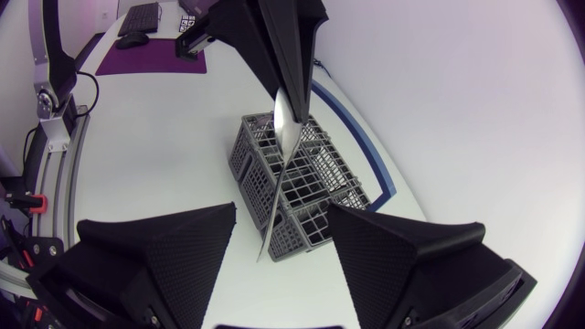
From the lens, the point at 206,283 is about 3.0 in away.
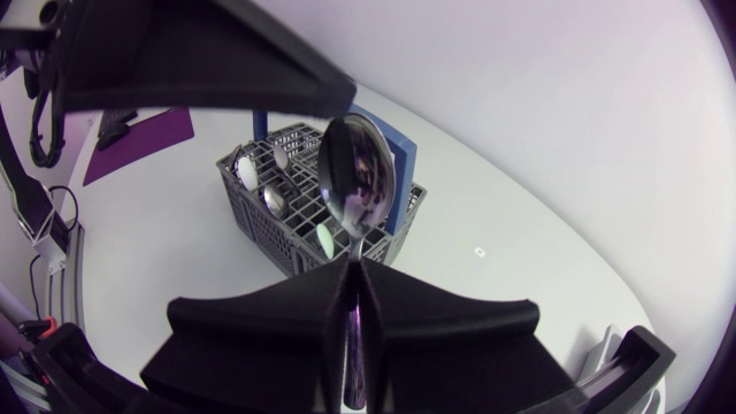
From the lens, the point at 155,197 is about 15.3 in away.
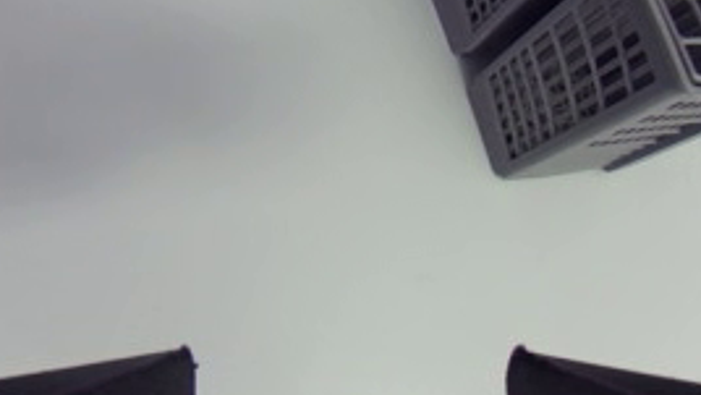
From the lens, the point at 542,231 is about 10.5 in away.
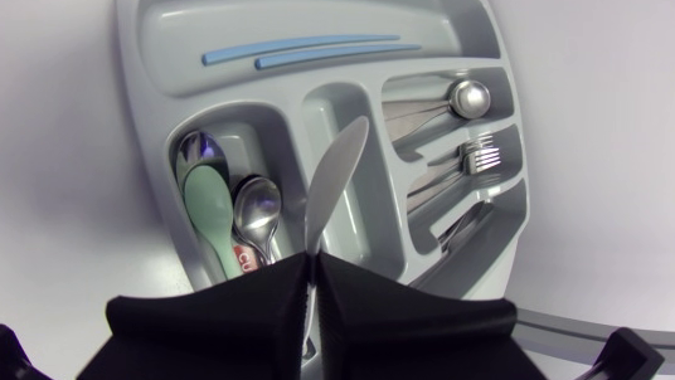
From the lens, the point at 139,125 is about 3.8 in away.
